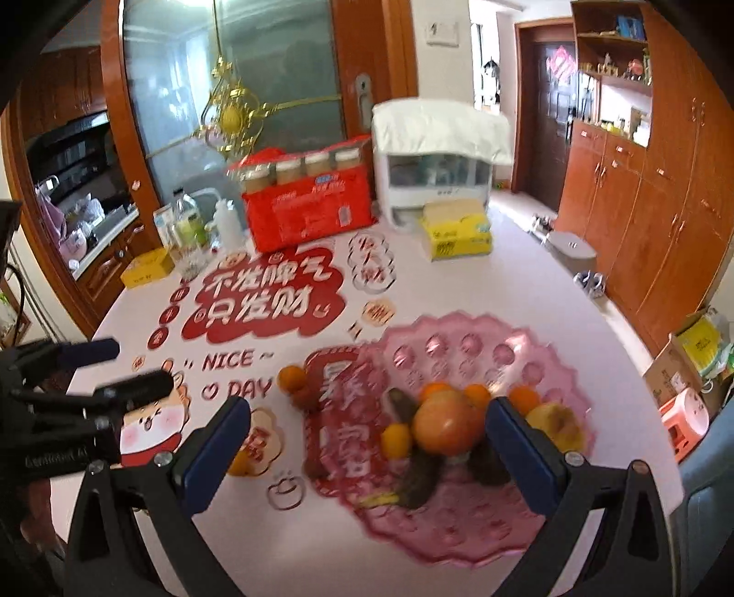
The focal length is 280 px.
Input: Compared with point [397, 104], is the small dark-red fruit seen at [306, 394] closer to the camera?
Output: yes
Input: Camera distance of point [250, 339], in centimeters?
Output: 42.0 cm
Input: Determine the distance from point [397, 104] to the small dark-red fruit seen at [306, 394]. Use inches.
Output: 21.3 in
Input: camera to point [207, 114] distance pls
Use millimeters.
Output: 503 mm
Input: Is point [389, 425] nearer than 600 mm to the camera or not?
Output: yes
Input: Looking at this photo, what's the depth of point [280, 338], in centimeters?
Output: 41.8 cm
